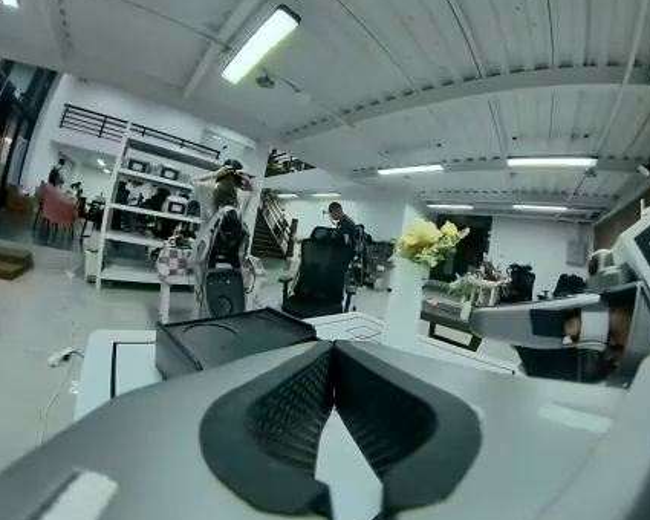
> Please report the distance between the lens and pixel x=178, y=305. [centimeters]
242.1 cm
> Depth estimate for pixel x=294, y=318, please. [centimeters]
47.0 cm
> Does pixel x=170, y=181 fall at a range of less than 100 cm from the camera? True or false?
false
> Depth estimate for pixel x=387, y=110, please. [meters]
2.416 m
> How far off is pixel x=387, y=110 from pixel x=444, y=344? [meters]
2.787 m
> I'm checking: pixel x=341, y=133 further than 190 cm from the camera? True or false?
true
